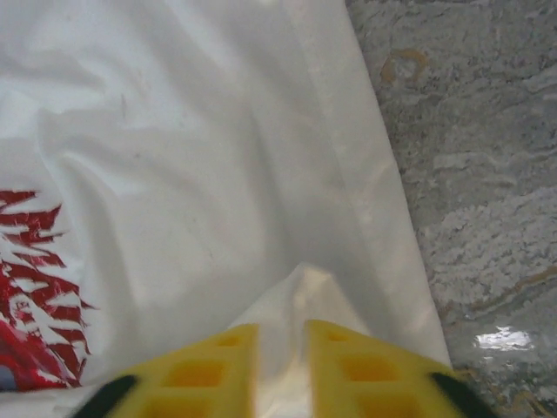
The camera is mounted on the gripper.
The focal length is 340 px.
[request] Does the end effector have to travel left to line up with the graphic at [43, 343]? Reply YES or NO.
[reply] YES
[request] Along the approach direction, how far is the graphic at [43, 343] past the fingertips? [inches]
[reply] 3.3 inches
